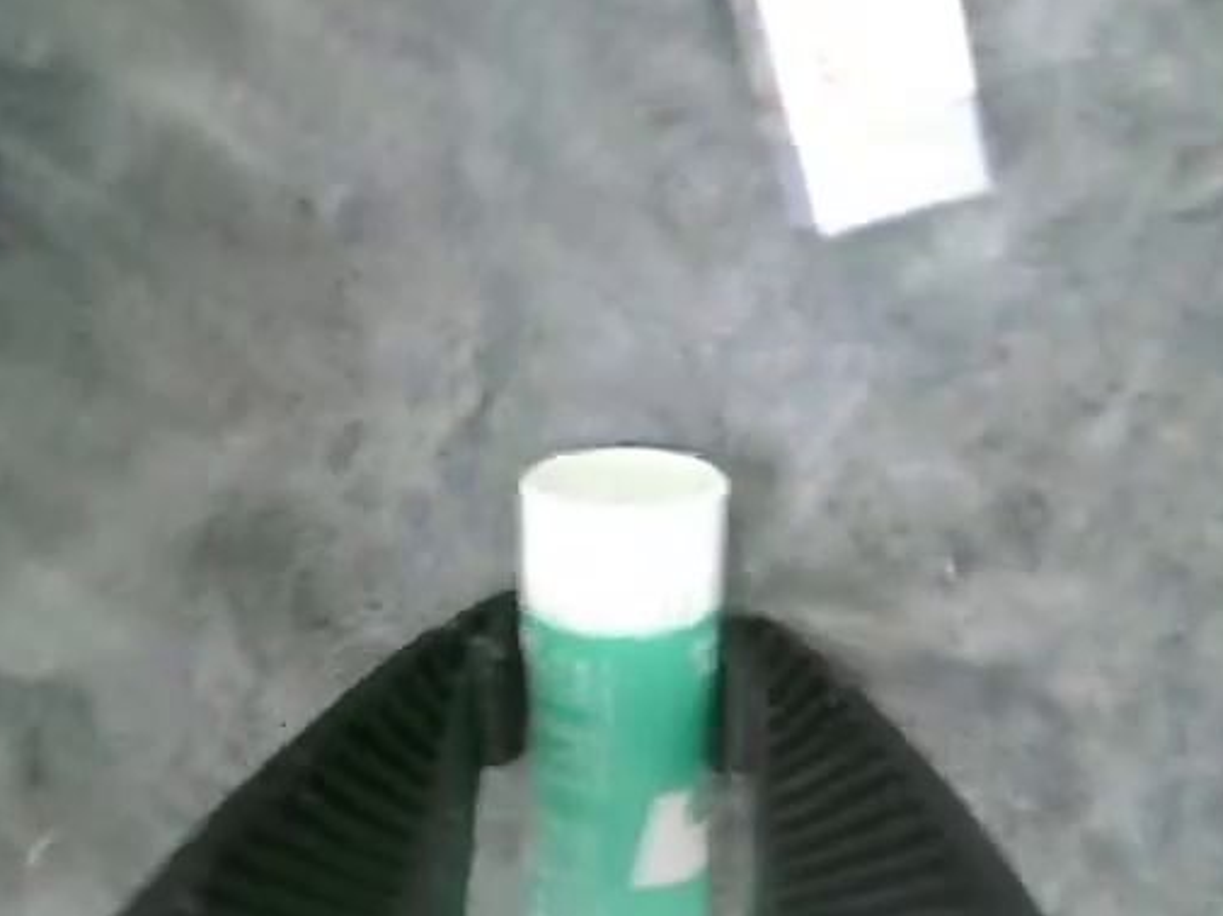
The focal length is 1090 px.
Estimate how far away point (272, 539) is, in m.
0.12
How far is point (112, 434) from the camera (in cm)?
11.3
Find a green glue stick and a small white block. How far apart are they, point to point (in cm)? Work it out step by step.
Green glue stick: at (623, 514), depth ≈ 10.6 cm
Small white block: at (858, 44), depth ≈ 10.5 cm
Gap in the image plane ≈ 5.1 cm
Depth gap = 10.6 - 10.5 = 0.1 cm
Straight-line distance = √(gap in the image plane² + depth gap²) = √(5.1² + 0.1²) = 5.1 cm
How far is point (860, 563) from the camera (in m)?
0.12
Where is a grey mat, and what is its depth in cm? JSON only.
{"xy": [153, 238], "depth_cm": 10.8}
